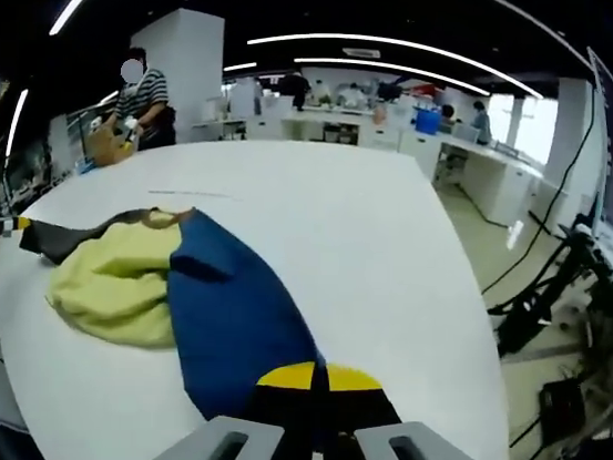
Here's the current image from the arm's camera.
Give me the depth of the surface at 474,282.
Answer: It's roughly 26 cm from the lens.
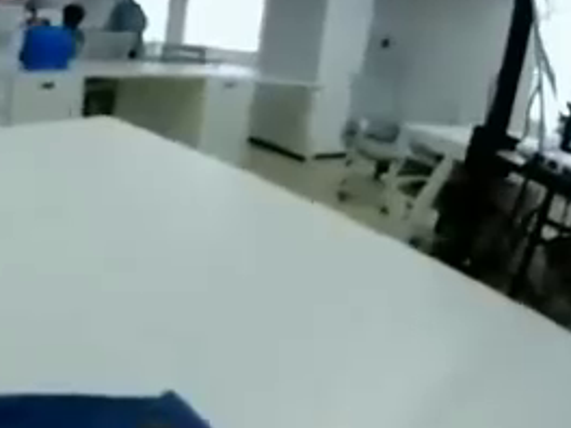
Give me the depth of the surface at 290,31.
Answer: It's roughly 404 cm from the lens.
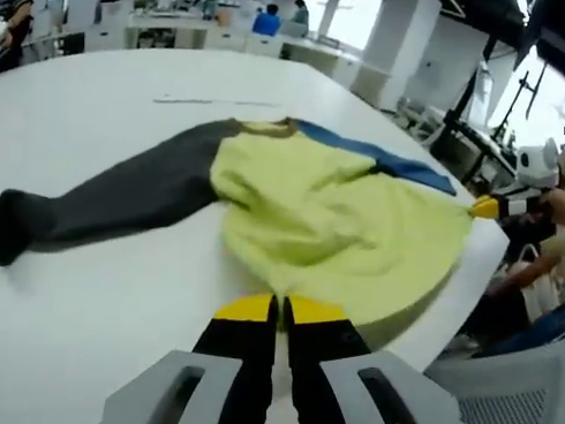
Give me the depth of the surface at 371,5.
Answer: It's roughly 362 cm from the lens.
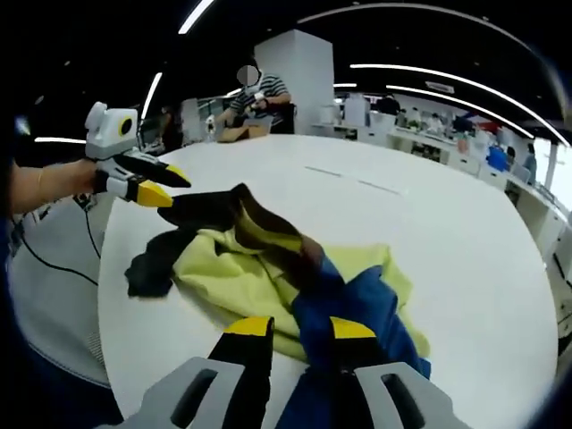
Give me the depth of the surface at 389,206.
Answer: It's roughly 33 cm from the lens.
